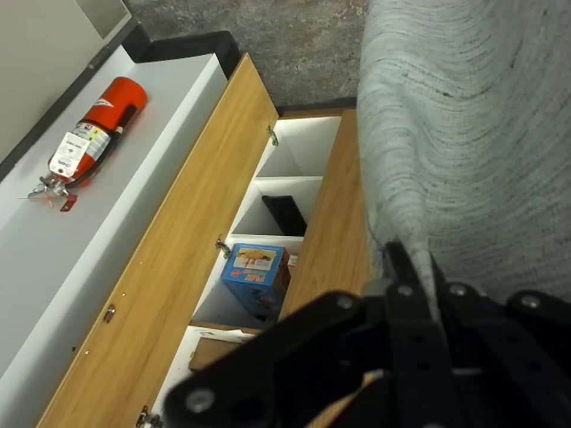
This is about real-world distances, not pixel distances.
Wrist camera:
distance from the spot at pixel (152, 237) to the spot at pixel (145, 31) is roughly three feet
Looking at the spot at pixel (278, 264) and the spot at pixel (293, 167), what sits nearer the lens is the spot at pixel (278, 264).
When the spot at pixel (256, 137) and the spot at pixel (167, 190) are compared by distance to the camera, the closer is the spot at pixel (167, 190).
Measured from the camera, the spot at pixel (152, 237) is four feet away.
The camera is separated from the spot at pixel (296, 60) by five feet.
Judging by eye, the spot at pixel (145, 31) is five feet from the camera.
